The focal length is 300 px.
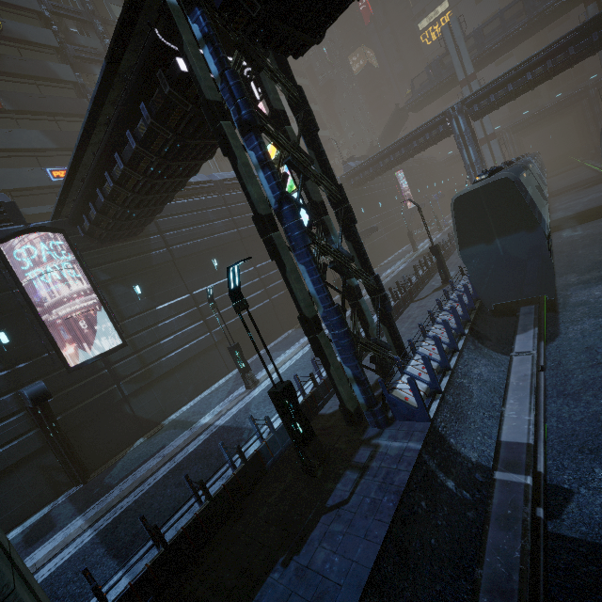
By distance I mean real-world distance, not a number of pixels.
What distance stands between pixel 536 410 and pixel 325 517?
6.01 meters

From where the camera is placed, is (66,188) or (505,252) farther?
(66,188)

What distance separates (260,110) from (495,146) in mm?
51250

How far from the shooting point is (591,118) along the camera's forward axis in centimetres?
6681

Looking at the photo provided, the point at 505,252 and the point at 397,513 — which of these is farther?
the point at 505,252

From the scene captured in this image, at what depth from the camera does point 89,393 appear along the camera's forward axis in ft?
48.1

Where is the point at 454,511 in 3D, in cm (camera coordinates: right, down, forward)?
(316, 431, 618)

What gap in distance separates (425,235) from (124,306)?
44.2 metres

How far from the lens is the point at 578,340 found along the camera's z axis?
997 centimetres

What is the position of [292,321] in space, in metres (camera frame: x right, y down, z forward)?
(-0.76, 1.73, 25.72)

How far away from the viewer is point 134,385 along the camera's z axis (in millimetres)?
16109

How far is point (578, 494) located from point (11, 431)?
1874 cm

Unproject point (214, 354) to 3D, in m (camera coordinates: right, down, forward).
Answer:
(-5.72, 3.53, 20.02)

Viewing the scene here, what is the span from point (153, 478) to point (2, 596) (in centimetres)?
849

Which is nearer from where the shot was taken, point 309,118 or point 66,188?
point 309,118

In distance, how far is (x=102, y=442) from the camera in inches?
581

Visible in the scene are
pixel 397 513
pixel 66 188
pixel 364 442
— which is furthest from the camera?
pixel 66 188

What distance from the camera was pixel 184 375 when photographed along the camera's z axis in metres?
18.3

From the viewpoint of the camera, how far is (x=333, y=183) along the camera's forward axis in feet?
30.2

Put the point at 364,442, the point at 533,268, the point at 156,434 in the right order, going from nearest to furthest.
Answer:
the point at 364,442 < the point at 533,268 < the point at 156,434

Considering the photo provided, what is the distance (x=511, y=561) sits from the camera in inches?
183

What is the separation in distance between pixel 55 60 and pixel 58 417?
30.6m

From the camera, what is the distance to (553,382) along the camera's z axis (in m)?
8.73
